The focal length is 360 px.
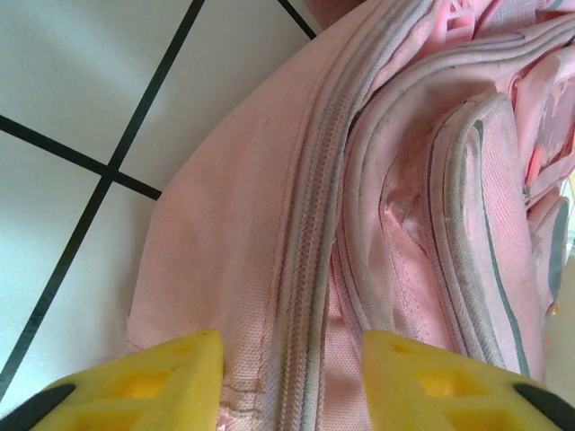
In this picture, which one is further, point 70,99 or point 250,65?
point 250,65

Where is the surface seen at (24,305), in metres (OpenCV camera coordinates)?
(-0.084, 0.028, 0.113)

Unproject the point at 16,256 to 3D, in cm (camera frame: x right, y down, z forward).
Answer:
(-8.4, 1.2, 11.0)

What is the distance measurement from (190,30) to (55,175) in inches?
2.79

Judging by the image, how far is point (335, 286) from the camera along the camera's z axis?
0.386ft

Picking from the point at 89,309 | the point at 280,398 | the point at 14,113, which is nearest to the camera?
the point at 280,398

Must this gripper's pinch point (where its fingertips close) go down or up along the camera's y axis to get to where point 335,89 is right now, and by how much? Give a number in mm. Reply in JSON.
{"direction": "up", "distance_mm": 72}

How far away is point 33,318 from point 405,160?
0.149m

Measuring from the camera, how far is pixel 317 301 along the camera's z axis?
0.282 ft

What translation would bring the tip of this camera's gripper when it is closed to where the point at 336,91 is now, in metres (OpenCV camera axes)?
(0.013, -0.071, 0.009)

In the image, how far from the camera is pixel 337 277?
11.8cm

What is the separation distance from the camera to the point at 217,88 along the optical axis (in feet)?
0.469

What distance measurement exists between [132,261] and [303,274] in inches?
3.07

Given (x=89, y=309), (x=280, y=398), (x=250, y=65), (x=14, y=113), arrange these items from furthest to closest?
(x=250, y=65), (x=89, y=309), (x=14, y=113), (x=280, y=398)

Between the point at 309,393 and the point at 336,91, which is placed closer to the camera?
the point at 309,393

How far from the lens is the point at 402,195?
5.68 inches

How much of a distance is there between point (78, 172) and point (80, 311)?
1.92 inches

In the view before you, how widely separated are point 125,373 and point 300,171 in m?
0.061

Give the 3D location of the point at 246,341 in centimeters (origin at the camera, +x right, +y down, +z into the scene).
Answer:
(-0.9, 3.0, 8.5)

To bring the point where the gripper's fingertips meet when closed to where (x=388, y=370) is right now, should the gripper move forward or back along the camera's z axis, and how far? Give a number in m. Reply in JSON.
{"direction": "back", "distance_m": 0.020}

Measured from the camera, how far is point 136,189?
130 millimetres

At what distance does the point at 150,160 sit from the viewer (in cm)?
13.1

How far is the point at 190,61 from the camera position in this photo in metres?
0.134

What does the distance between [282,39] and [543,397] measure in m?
0.154

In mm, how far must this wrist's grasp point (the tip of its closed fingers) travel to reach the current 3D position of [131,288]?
74

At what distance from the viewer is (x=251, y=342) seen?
0.278ft

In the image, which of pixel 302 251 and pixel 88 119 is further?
pixel 88 119
